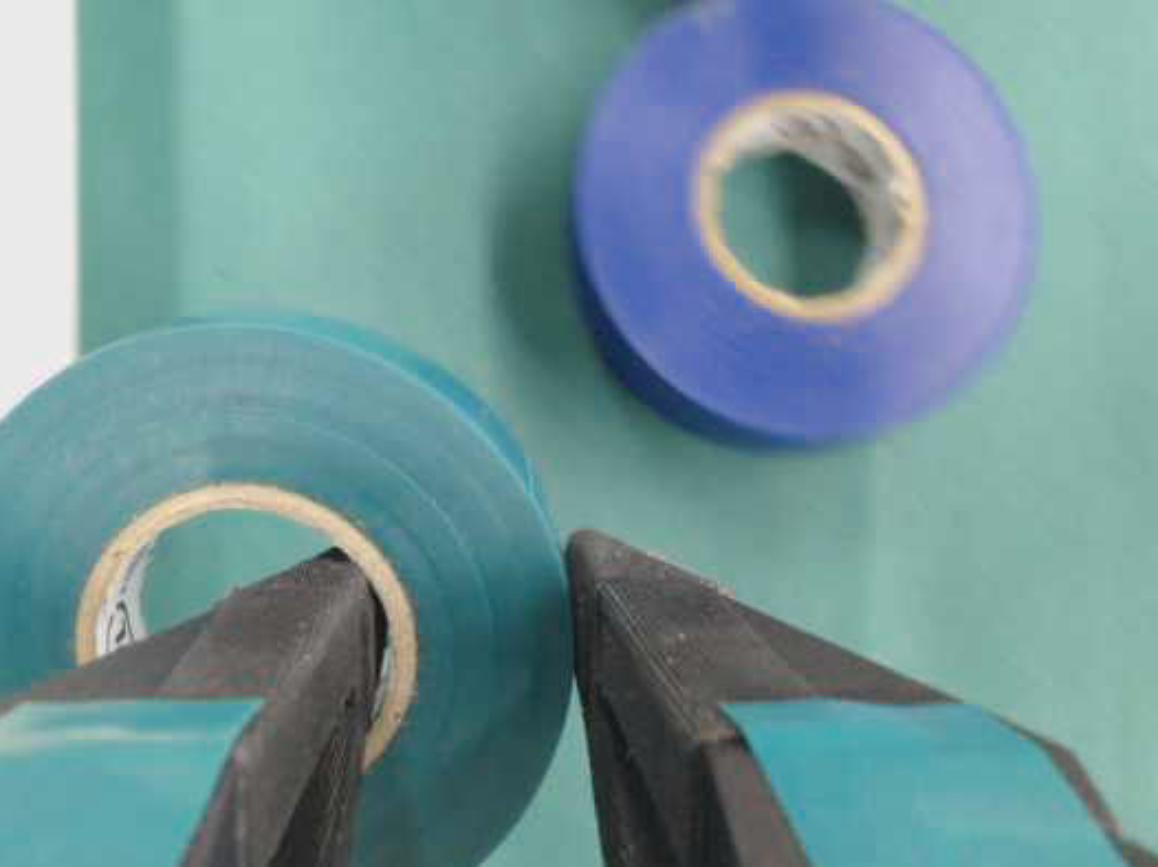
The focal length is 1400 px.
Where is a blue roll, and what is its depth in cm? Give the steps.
Location: (846, 86)
Endpoints: (575, 222), (1035, 222)
Size in the image = 1035 - 575 = 460 px
Real size ≈ 7.5 cm
Depth = focal length · real size / size in the image = 1400 · 7.5 / 460 = 22.8 cm
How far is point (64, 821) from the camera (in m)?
0.07
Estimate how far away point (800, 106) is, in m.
0.23
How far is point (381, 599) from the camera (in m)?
0.14
